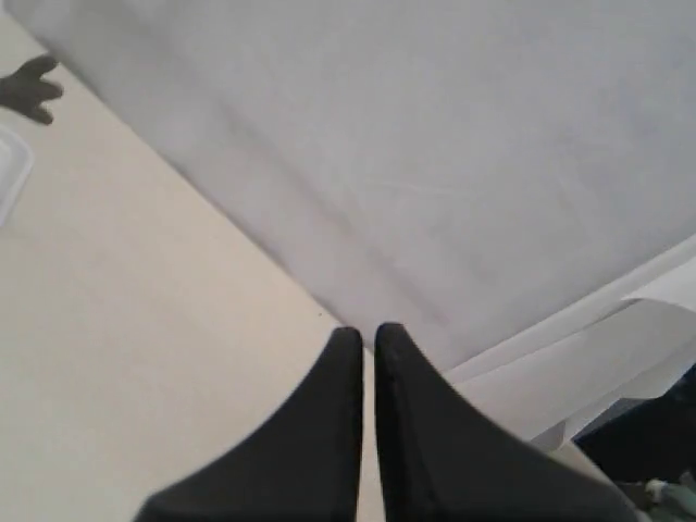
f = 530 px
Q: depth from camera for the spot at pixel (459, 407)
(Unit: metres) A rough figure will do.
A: ~0.08 m
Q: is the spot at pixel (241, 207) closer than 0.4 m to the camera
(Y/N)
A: N
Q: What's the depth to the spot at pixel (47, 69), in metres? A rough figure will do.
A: ~0.40 m
